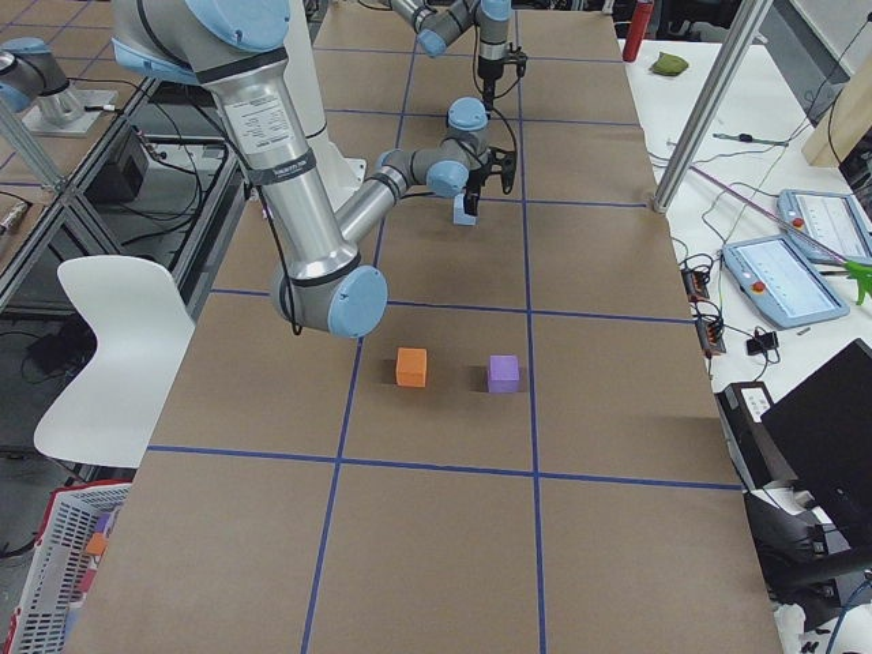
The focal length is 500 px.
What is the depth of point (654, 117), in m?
1.873
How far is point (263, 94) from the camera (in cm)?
62.5
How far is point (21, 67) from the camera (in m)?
1.491
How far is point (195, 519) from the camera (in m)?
0.955
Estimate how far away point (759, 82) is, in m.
2.040
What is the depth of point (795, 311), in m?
1.321
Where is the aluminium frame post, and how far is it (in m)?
(745, 32), 1.020 m
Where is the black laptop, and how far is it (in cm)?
(823, 427), 86.2 cm
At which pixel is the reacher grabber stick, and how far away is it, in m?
(861, 269), 1.347 m
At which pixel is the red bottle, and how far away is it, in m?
(638, 29), 1.987 m
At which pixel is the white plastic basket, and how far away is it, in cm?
(49, 597), 149.0 cm
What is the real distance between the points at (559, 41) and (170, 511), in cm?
205.0
